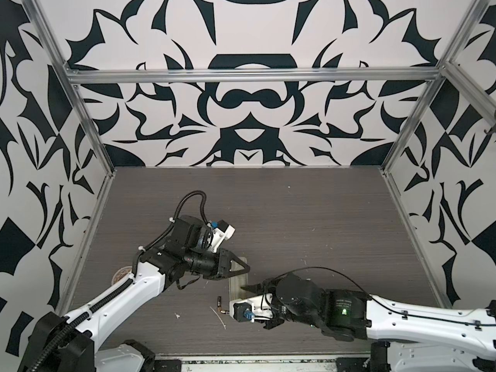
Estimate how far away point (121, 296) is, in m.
0.497
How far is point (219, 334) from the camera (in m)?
0.823
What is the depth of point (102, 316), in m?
0.460
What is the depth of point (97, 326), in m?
0.441
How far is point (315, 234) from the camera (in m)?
1.033
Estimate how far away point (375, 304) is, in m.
0.513
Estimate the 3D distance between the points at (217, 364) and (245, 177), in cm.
70.5
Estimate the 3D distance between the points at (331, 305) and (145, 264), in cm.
36.7
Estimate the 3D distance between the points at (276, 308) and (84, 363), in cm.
35.4
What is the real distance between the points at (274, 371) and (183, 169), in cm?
82.2
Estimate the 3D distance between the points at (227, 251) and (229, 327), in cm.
27.1
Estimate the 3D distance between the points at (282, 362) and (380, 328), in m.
0.387
